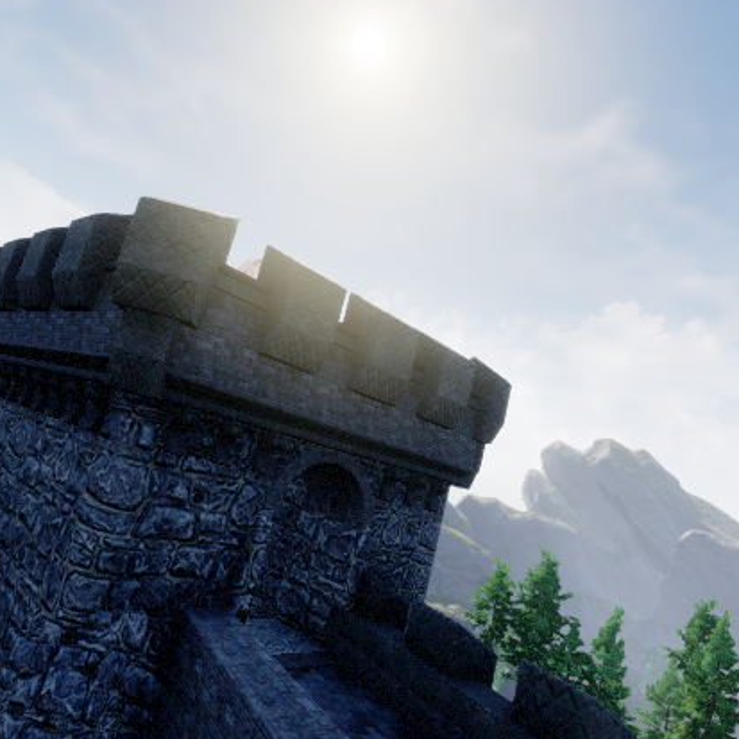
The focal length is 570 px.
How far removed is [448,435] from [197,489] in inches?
281

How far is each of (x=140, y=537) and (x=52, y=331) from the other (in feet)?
16.3

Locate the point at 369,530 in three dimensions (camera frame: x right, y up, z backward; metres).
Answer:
(-0.04, -3.84, -13.83)

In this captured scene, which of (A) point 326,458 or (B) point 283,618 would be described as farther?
(B) point 283,618

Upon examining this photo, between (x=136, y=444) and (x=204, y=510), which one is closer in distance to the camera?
(x=136, y=444)

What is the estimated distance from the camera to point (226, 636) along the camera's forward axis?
31.2 feet

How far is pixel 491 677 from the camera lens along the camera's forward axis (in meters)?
11.2

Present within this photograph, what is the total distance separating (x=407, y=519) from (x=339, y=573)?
2.34 meters

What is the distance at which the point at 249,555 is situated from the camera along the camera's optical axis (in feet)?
36.8

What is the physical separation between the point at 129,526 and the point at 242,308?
166 inches

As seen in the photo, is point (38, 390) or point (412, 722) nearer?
point (412, 722)

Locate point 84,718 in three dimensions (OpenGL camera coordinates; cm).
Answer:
(-430, -524, -854)

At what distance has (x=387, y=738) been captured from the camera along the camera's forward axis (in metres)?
9.97

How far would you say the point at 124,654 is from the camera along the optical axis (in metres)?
9.23

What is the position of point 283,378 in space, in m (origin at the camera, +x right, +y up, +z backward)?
(-1.70, -0.17, -11.10)

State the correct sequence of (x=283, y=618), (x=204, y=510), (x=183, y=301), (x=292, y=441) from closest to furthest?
(x=183, y=301)
(x=204, y=510)
(x=292, y=441)
(x=283, y=618)

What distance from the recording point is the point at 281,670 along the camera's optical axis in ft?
28.7

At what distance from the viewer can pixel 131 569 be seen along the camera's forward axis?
960 centimetres

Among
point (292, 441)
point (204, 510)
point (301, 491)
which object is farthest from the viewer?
point (301, 491)

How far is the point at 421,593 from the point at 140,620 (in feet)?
27.1

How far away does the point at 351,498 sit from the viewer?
13.9 metres

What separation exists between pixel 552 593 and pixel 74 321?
43674mm

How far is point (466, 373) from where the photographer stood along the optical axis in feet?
48.5
